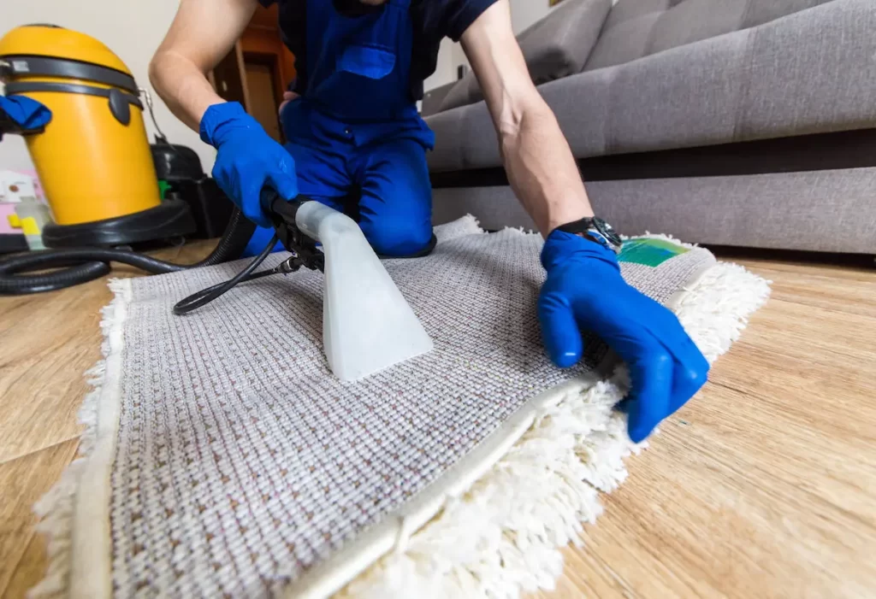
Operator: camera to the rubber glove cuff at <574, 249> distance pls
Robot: 50.1 centimetres
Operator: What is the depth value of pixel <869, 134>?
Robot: 71.4 centimetres
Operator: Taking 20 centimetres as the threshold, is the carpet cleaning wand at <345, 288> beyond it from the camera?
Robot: Yep
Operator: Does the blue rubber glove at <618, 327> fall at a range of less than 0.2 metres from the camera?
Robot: Nope
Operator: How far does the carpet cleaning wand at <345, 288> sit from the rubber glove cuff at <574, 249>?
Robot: 25.3 centimetres
